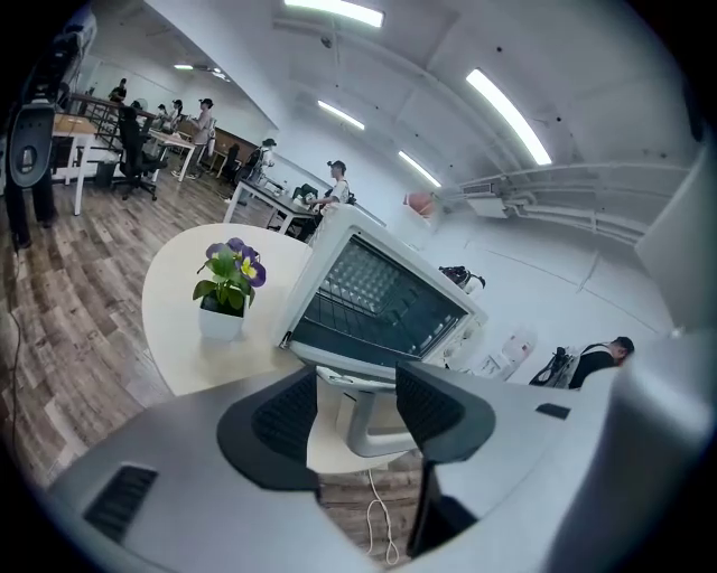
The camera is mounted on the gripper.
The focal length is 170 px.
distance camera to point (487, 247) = 2.90 m.
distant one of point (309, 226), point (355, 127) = Point (355, 127).
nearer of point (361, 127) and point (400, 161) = Point (361, 127).
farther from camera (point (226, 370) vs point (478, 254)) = Point (478, 254).
